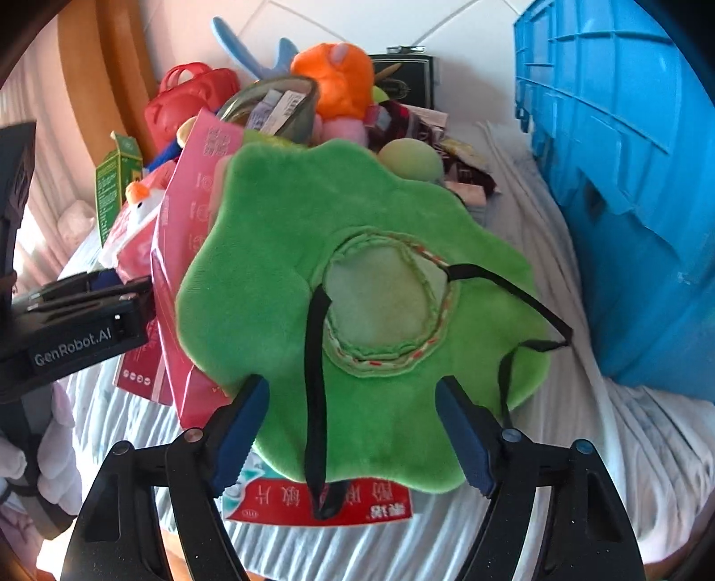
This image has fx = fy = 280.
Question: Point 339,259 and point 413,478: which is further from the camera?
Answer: Point 339,259.

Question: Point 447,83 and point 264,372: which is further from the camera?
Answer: Point 447,83.

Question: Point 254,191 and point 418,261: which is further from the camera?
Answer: Point 418,261.

